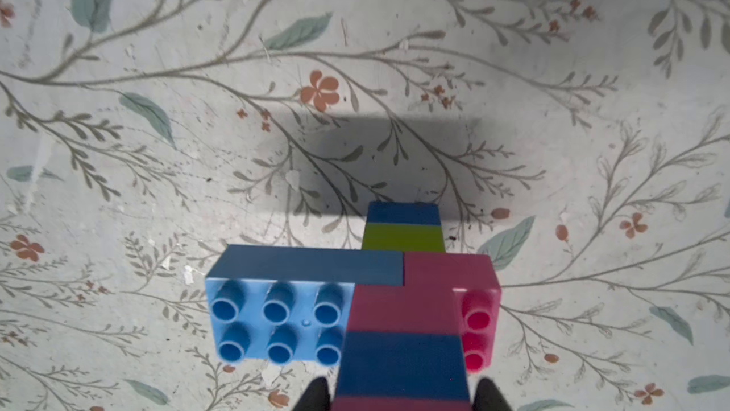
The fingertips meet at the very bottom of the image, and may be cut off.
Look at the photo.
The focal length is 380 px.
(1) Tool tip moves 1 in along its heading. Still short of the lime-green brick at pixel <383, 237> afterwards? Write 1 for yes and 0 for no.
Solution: 1
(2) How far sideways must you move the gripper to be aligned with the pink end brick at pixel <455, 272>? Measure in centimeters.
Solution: Right by 1.5 cm.
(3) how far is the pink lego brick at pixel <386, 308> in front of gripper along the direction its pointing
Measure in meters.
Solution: 0.021 m.
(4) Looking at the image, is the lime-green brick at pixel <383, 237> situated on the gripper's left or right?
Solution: Left.
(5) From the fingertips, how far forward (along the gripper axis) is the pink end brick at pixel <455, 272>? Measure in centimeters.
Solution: 3.9 cm.
